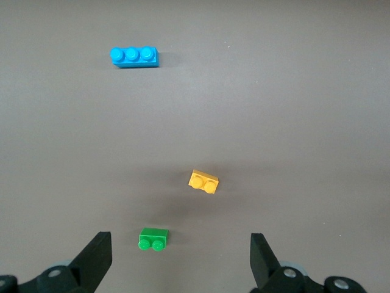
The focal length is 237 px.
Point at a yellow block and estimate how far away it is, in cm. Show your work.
Location: (204, 181)
Edges: (190, 177), (217, 187)
Span in pixels = √((217 − 190)² + (187 − 177)²) = 29 px
Real span ≈ 6.3 cm
Distance = focal length × real span / span in pixels = 237 × 6.3 / 29 = 51.5 cm
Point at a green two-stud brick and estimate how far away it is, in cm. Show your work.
Location: (153, 239)
Edges: (139, 238), (166, 240)
Span in pixels = √((166 − 139)² + (240 − 238)²) = 27 px
Real span ≈ 6.5 cm
Distance = focal length × real span / span in pixels = 237 × 6.5 / 27 = 57.1 cm
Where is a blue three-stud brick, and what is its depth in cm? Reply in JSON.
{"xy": [135, 56], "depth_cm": 48.3}
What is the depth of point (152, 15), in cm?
52.2
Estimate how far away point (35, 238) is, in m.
0.589
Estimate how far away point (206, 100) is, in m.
0.545
